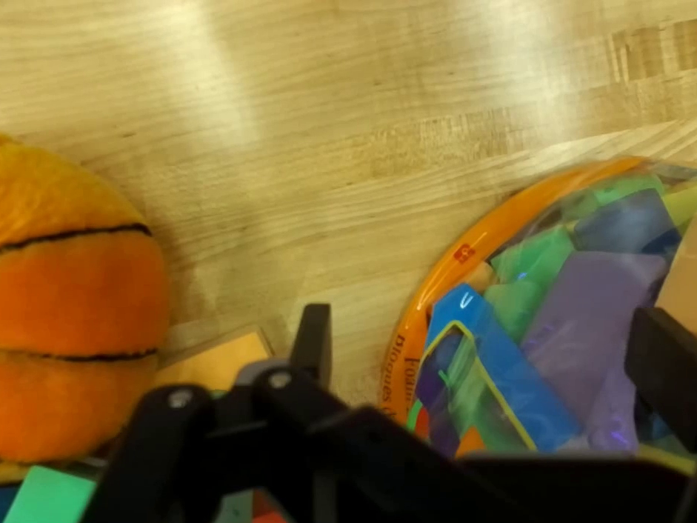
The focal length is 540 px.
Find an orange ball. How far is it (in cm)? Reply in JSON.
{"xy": [32, 295], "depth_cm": 17.7}
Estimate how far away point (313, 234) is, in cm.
28.8
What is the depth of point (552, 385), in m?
0.186
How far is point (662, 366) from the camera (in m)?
0.141
